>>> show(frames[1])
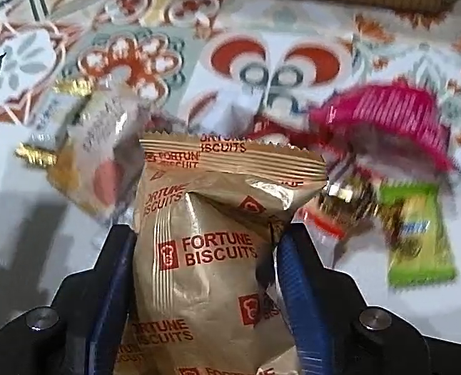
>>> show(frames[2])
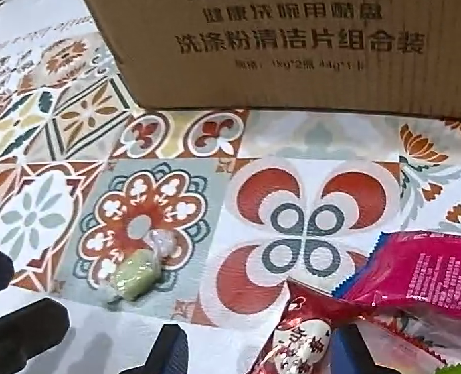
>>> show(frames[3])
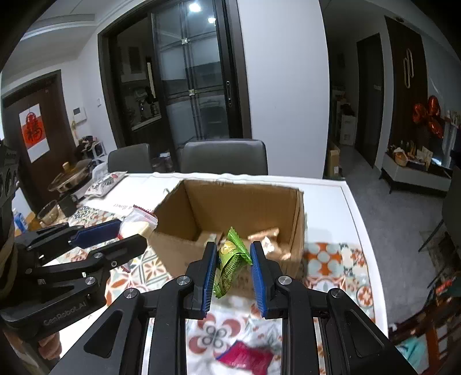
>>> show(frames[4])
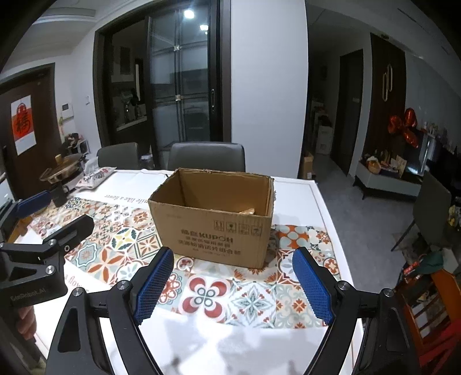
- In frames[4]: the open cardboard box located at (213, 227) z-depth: 12.2 inches
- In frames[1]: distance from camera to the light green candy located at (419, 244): 6.7 inches
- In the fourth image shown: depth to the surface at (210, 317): 10.6 inches
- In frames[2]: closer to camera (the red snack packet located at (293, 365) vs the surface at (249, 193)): The red snack packet located at (293, 365)
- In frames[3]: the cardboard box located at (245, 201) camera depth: 13.2 inches
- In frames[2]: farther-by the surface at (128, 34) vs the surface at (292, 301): 2.8 inches
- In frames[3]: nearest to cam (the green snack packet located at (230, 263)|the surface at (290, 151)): The green snack packet located at (230, 263)
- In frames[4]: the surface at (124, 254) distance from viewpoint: 15.0 inches
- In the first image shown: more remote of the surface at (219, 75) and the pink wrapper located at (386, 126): The surface at (219, 75)
